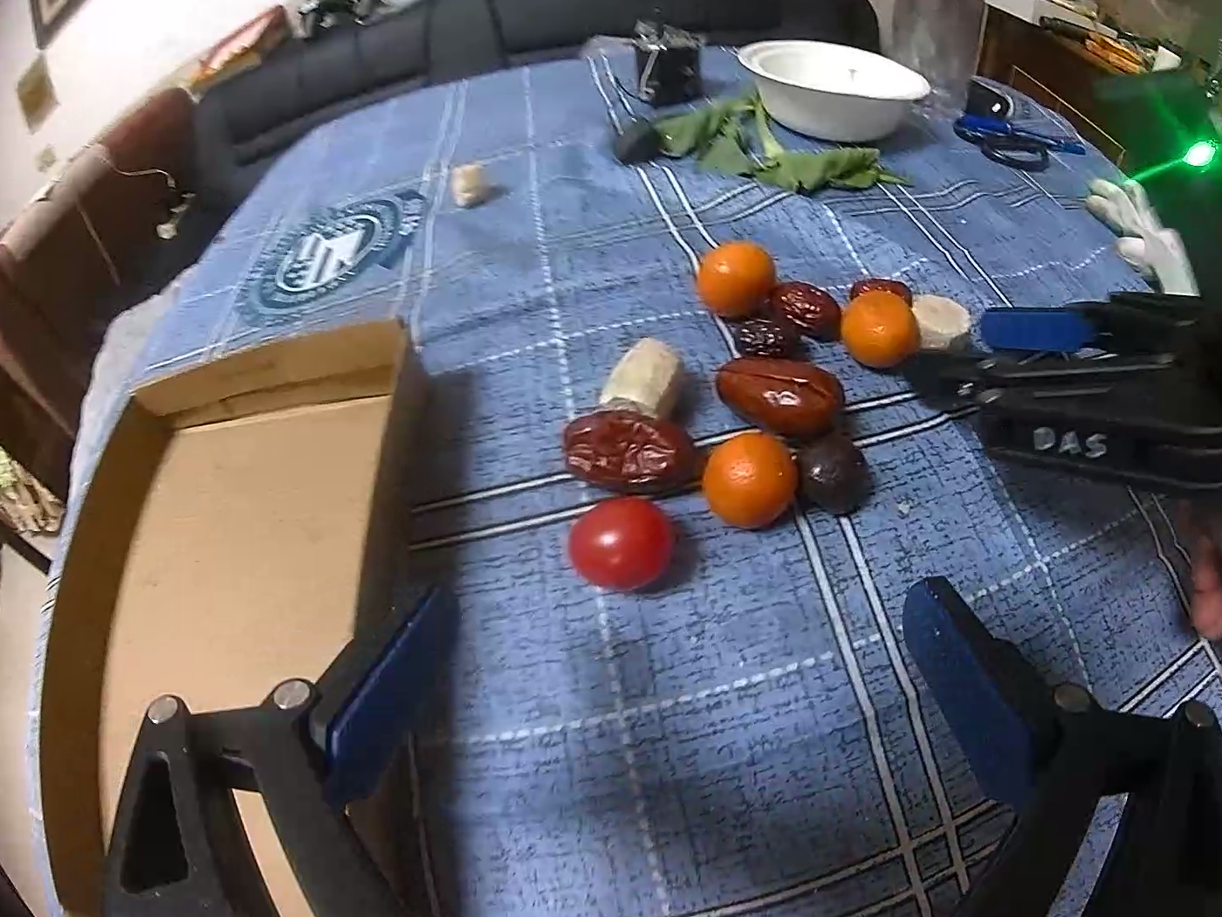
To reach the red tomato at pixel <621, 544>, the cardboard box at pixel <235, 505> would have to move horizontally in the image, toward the right.
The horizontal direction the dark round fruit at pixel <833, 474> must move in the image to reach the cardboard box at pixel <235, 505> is left.
